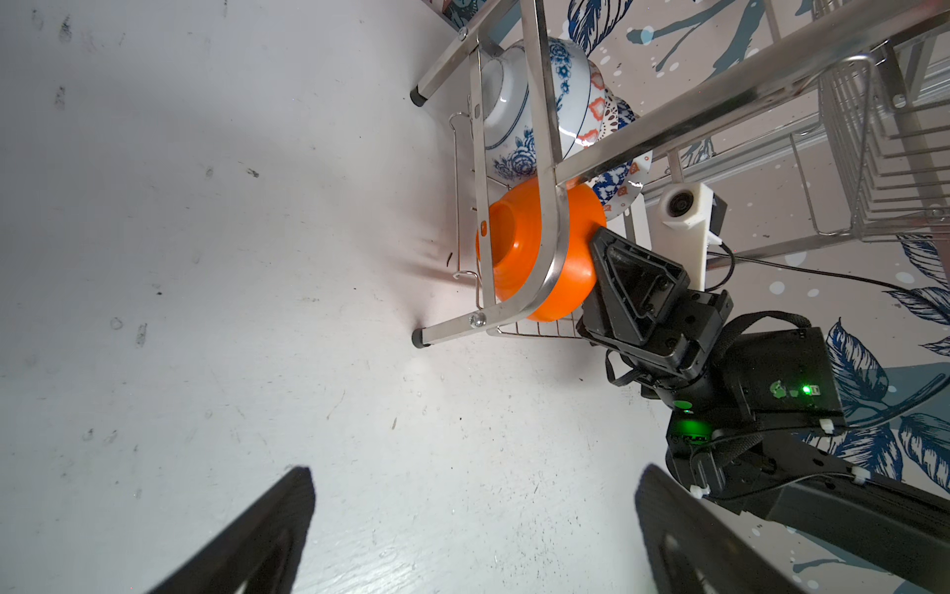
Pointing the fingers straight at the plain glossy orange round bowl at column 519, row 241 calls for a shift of 3 cm right and 1 cm up.
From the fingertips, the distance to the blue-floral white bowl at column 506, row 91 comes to 25 cm.
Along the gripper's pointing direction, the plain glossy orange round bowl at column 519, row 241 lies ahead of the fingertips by 15 cm.
